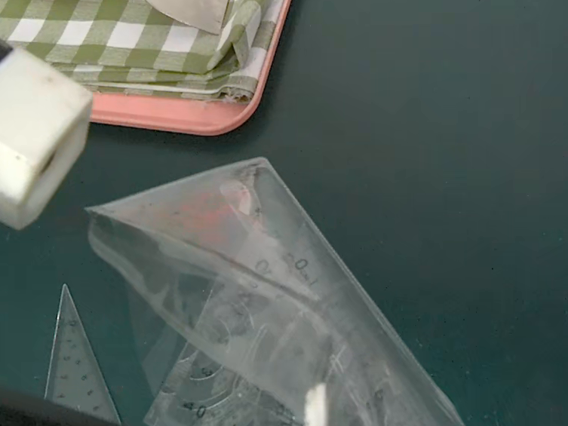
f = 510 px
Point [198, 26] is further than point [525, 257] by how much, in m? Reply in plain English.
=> Roughly 0.117 m farther from the camera.
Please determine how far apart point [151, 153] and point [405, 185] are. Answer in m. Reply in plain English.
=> Roughly 0.185 m.
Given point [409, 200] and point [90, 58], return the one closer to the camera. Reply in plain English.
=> I'd say point [409, 200].
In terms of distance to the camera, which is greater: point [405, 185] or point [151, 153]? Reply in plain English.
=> Point [151, 153] is deeper.
